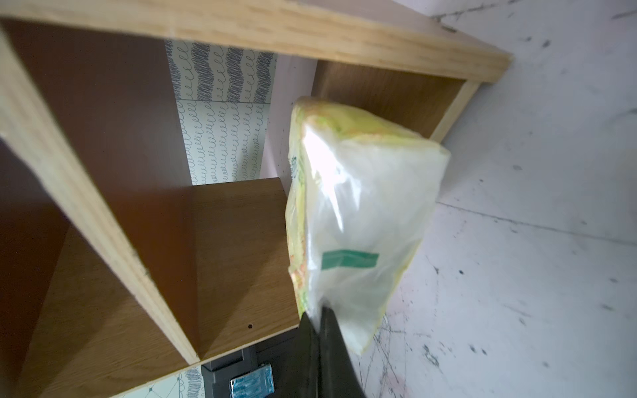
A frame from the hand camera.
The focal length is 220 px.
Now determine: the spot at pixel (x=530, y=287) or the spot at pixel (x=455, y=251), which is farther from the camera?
The spot at pixel (x=455, y=251)

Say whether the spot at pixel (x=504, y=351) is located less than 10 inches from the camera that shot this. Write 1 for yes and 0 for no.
1

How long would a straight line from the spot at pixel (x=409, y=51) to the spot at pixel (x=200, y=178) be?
26.7 inches

